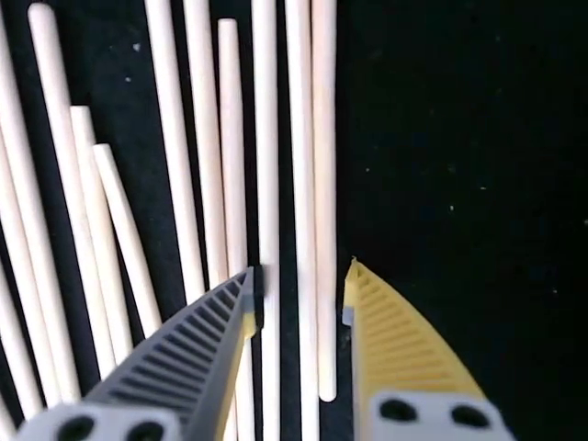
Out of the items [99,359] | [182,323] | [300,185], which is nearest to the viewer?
[182,323]

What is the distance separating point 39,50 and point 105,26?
0.020 metres

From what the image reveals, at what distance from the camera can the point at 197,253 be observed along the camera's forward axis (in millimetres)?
135

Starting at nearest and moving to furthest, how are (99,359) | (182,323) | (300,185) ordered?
(182,323), (300,185), (99,359)

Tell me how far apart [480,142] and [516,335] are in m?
0.064

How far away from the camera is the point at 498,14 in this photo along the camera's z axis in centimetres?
10.6

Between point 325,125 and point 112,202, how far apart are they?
6.9 centimetres

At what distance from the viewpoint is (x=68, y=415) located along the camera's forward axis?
0.231 ft

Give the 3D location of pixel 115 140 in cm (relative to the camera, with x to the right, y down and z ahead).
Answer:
(-5.0, -2.2, 12.5)

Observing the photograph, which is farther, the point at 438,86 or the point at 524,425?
the point at 524,425

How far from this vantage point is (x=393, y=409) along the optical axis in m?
0.076

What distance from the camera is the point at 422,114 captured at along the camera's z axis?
0.380 ft

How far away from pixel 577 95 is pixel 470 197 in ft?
0.122

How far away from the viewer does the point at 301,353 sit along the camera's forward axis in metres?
0.142

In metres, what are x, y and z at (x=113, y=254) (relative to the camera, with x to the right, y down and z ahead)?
(-0.056, 0.013, 0.136)

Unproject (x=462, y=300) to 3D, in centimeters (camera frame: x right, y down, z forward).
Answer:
(5.6, 2.7, 13.2)

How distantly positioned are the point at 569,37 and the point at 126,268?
5.69 inches

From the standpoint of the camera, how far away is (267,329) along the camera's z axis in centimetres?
14.0

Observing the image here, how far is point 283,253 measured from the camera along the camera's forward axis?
133mm

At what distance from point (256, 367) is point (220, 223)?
5.5 centimetres

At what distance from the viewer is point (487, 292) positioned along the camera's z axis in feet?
0.428

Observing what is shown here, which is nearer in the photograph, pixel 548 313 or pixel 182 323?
pixel 182 323

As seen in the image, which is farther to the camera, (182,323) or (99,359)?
(99,359)
